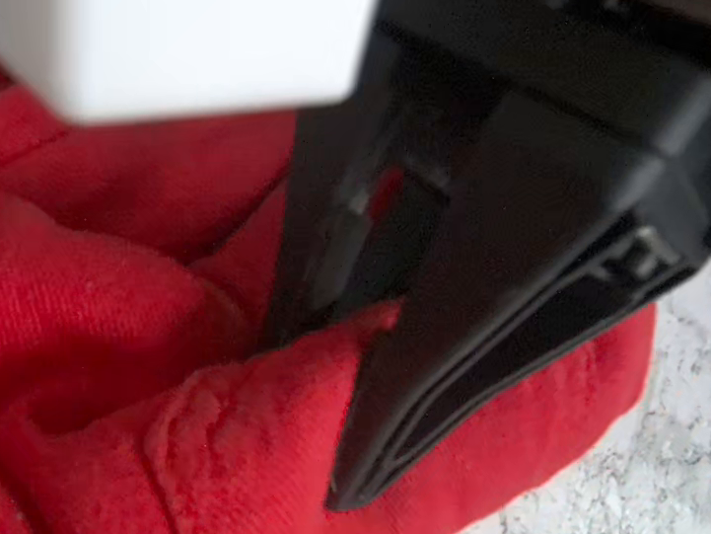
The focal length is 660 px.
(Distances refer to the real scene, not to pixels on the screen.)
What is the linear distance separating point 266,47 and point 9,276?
0.251 feet

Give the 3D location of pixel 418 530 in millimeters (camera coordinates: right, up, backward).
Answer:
(12, -53, -144)

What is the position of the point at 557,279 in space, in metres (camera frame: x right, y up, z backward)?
(0.027, -0.002, -0.105)

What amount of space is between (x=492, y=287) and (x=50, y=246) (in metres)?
0.076

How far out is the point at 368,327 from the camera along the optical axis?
0.126 m

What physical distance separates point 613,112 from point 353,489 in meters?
0.069

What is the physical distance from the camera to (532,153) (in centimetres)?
10.1

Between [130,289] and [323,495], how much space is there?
0.051 metres

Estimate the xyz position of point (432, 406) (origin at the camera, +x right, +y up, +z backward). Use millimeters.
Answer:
(13, -24, -124)

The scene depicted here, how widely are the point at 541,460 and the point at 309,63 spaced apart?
12.6cm

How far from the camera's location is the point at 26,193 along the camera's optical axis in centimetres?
13.9

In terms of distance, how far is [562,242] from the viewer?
10.1 centimetres

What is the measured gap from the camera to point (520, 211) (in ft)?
0.338

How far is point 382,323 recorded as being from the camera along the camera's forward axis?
0.127 meters

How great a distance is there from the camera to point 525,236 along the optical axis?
103 millimetres

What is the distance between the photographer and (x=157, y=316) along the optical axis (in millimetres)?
125

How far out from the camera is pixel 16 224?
114 mm
